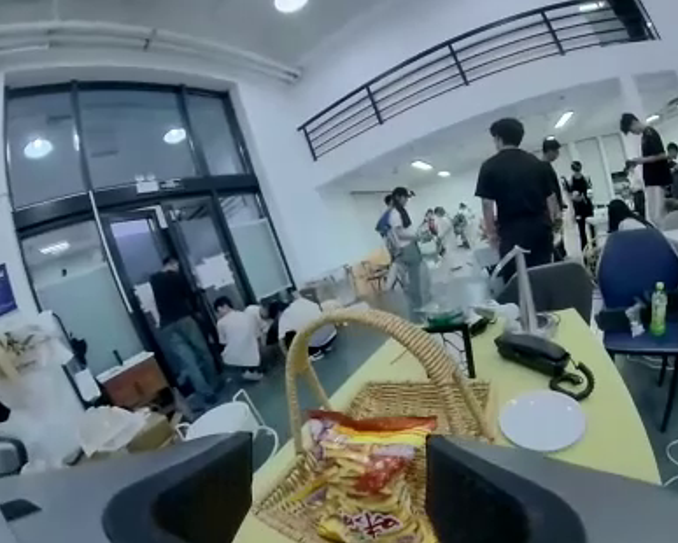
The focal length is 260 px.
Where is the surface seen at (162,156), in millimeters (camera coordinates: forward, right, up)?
(3151, -2375, 1614)

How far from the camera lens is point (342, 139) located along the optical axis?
452.8cm

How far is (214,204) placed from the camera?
3582mm

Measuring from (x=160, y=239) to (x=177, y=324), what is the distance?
109.0 cm

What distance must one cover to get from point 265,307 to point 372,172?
3281 millimetres

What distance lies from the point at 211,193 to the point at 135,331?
210.1 centimetres

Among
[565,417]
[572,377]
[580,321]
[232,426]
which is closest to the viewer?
[565,417]

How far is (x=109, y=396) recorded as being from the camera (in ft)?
6.016

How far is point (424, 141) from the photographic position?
393.2cm

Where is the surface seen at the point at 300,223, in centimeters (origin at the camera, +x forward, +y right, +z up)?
(438.9, -63.7, 80.4)

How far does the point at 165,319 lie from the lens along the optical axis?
2.776 metres

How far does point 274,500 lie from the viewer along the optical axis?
0.164m

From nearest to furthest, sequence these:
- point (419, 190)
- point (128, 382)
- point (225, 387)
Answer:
point (128, 382) → point (225, 387) → point (419, 190)

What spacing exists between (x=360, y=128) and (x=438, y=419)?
15.900 feet

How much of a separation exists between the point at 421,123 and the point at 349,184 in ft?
6.261

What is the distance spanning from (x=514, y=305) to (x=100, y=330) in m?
3.464

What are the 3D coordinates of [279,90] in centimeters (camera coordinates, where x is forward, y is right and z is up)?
(452.7, -110.1, 341.7)

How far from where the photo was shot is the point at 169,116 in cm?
329.0

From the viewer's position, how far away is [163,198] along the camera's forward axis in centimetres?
305.2

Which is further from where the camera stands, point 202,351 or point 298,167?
point 298,167

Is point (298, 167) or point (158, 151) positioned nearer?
point (158, 151)

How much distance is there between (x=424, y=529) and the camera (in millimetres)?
102

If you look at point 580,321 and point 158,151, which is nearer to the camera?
point 580,321
